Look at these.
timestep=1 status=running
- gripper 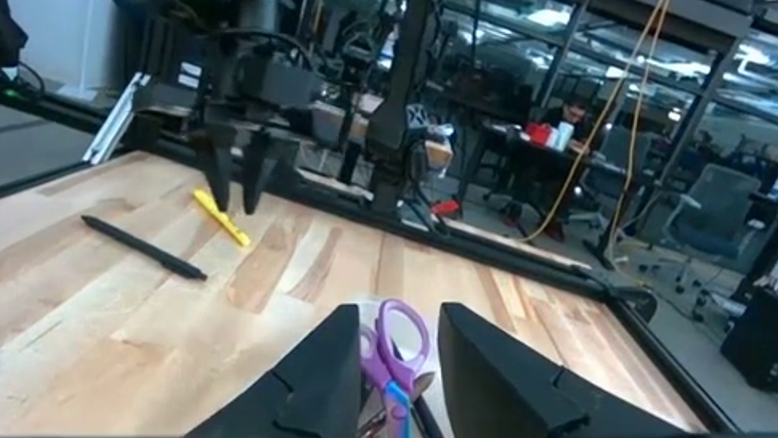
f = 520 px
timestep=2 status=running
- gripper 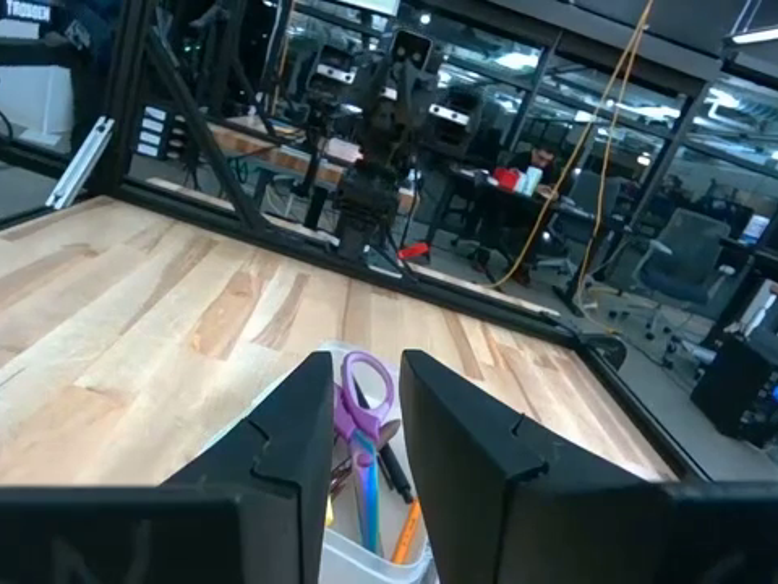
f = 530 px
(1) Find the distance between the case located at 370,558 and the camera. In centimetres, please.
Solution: 25.8 centimetres
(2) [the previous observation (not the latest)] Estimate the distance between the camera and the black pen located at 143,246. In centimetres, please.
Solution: 48.4 centimetres
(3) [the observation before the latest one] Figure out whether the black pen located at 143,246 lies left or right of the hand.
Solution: left
